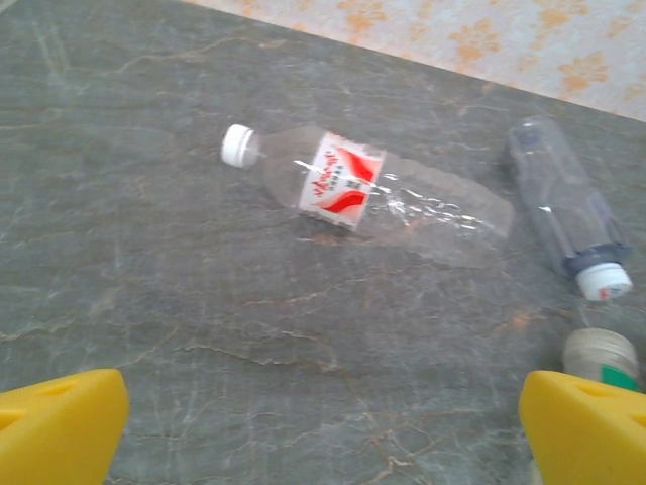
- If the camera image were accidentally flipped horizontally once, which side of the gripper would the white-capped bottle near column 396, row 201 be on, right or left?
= left
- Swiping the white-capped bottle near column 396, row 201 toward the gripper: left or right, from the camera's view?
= left
